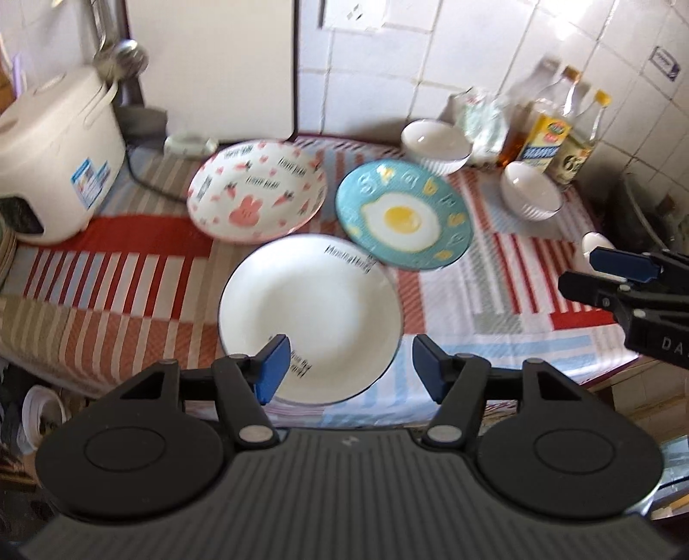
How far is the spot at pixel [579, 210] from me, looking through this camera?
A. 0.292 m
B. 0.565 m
B
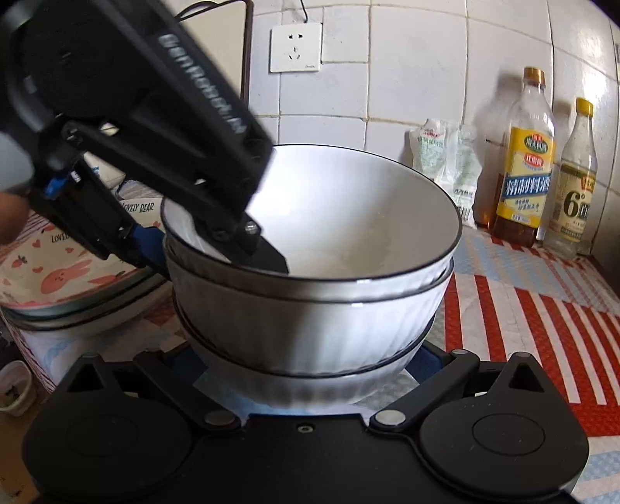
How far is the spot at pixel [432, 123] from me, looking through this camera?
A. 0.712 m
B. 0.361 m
B
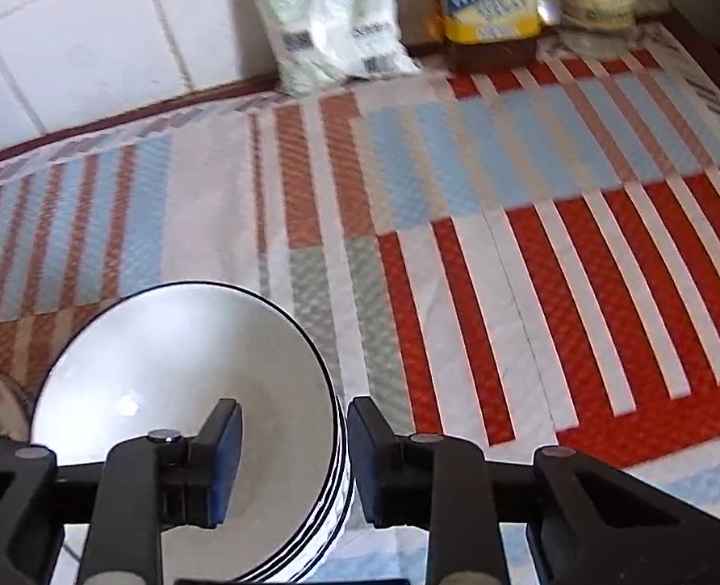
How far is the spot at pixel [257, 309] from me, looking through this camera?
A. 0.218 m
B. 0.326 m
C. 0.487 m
A
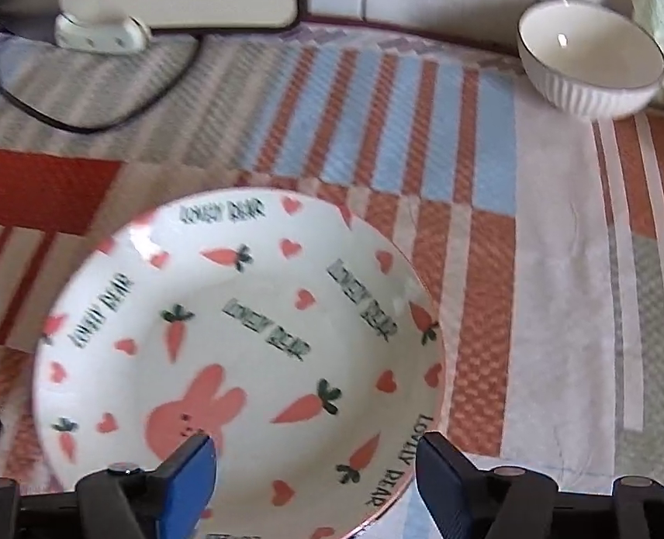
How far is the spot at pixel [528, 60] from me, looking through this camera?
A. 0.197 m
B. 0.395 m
B
